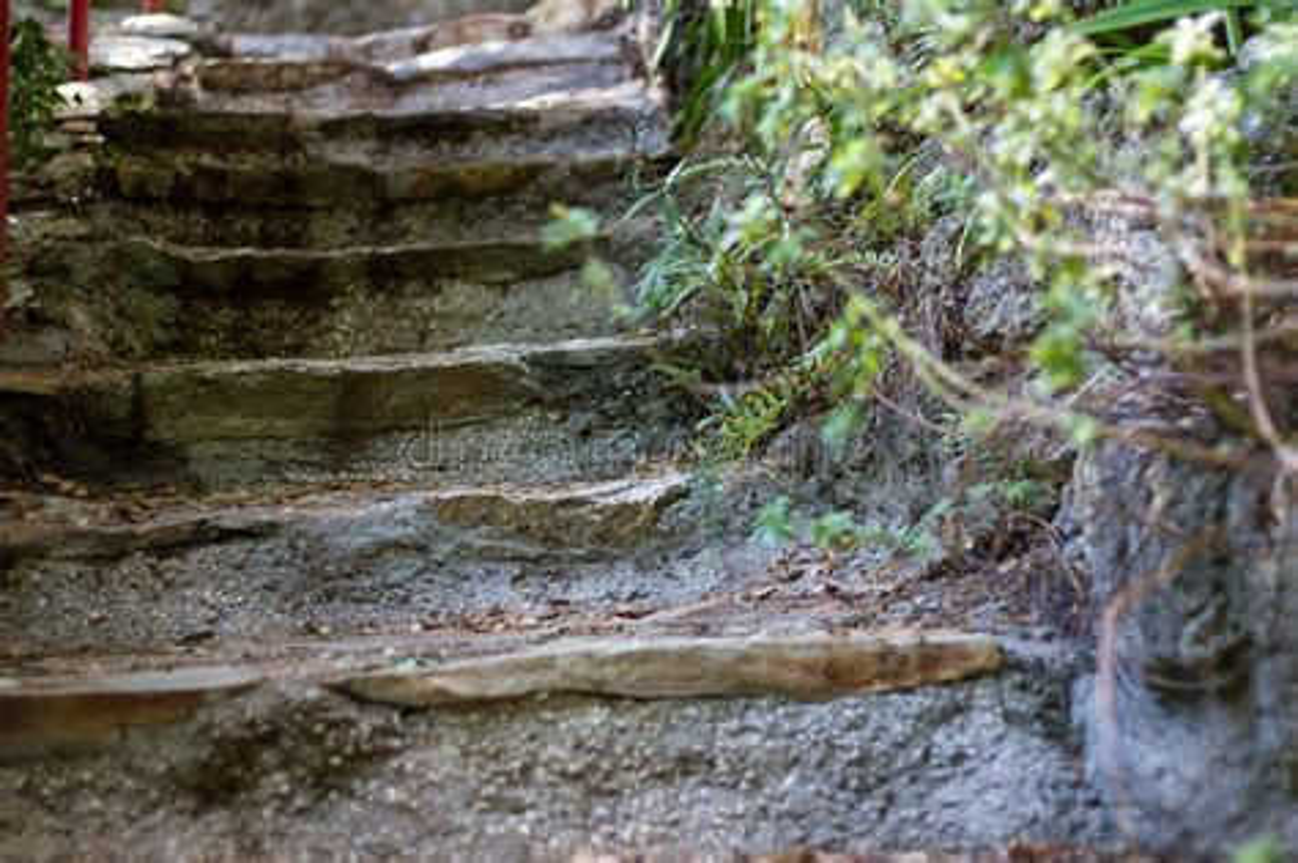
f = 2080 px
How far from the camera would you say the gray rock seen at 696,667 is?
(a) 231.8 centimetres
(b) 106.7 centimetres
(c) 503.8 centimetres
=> a
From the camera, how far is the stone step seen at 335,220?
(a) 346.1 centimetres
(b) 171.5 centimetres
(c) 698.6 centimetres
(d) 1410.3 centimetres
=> a
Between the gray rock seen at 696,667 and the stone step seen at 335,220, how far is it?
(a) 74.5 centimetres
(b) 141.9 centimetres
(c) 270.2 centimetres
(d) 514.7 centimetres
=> b
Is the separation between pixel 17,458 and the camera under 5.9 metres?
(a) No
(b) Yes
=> b
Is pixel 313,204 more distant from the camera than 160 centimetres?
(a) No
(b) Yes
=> b
